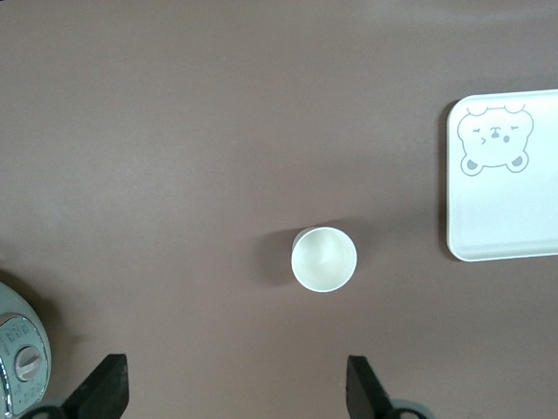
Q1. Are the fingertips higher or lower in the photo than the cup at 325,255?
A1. Lower.

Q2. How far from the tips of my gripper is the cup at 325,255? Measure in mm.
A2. Approximately 368 millimeters.

